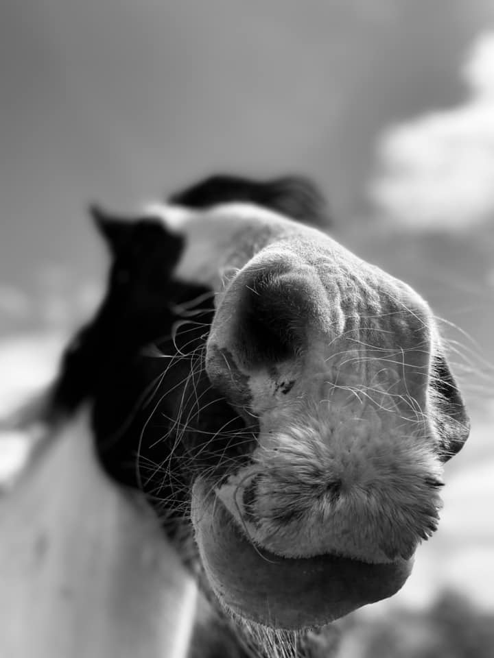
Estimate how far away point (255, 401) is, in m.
0.299
